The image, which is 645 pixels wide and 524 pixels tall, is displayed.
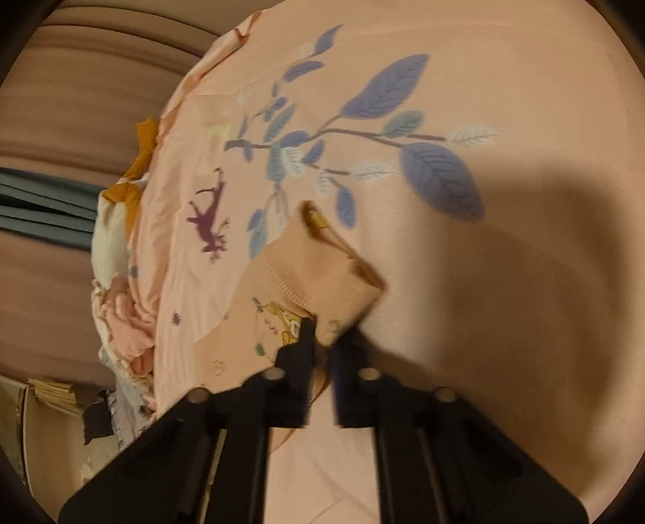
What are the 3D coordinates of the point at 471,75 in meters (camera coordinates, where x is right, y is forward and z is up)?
(0.061, 0.066, 0.078)

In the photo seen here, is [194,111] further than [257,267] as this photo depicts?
Yes

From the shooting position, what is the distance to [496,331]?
0.061 metres

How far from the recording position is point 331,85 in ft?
0.413

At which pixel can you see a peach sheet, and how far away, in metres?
[503, 306], 0.061 metres

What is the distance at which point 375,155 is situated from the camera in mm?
100

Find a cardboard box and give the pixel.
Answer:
[36, 415]

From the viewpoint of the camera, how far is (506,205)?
0.063 metres

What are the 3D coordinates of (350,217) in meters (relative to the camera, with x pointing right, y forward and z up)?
(0.012, 0.107, 0.020)

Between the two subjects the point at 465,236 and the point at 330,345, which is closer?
the point at 465,236

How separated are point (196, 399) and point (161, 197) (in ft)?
1.469

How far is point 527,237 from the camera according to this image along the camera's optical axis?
2.26 inches

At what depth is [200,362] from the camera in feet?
0.669

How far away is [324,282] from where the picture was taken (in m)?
0.108

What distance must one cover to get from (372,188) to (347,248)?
28 mm

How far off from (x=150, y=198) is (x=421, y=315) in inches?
20.27

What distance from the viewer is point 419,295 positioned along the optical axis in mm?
81

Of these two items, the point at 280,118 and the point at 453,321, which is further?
the point at 280,118

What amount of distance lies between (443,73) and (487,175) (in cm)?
5.5
